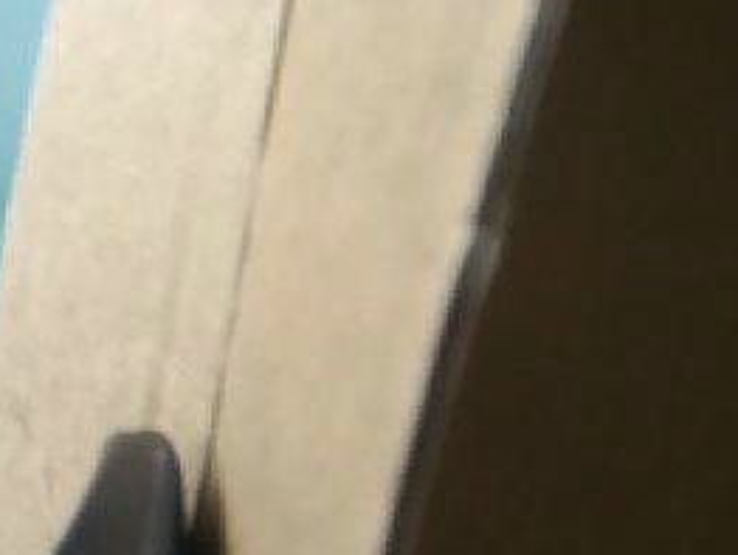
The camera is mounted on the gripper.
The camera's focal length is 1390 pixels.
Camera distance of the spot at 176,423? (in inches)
Approx. 4.2 in
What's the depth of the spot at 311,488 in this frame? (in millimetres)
Approx. 81 mm
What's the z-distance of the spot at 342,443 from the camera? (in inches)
Approx. 3.1 in
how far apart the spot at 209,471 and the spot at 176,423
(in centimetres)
Approx. 1.0 cm
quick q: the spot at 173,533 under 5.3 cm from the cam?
No
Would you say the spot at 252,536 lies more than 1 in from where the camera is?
Yes
